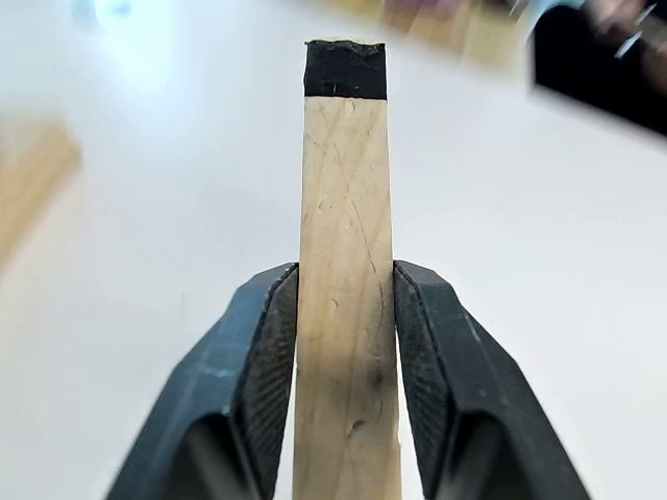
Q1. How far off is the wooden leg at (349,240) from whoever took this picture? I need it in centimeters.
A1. 9.9 centimeters.

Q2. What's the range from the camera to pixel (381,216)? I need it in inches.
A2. 4.0 inches.

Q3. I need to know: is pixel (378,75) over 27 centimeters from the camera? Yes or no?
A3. No.

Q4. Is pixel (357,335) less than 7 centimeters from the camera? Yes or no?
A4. No.

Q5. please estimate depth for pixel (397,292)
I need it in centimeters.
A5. 9.2 centimeters.

